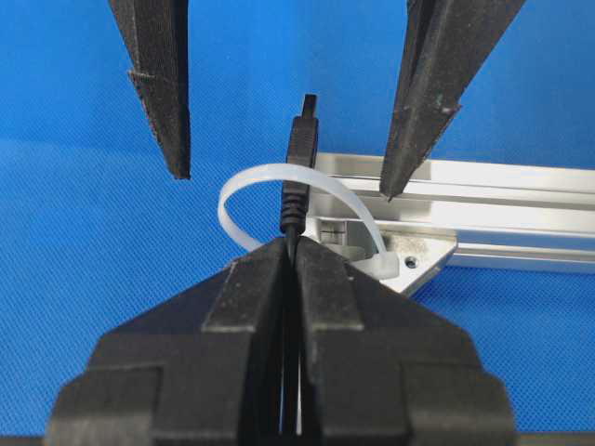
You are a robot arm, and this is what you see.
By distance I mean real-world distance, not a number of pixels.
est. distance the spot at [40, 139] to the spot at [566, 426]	22.9 cm
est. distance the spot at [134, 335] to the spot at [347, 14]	25.1 cm
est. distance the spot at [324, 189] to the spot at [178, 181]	9.8 cm
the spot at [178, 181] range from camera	24.5 cm
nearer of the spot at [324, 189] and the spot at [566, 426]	the spot at [324, 189]
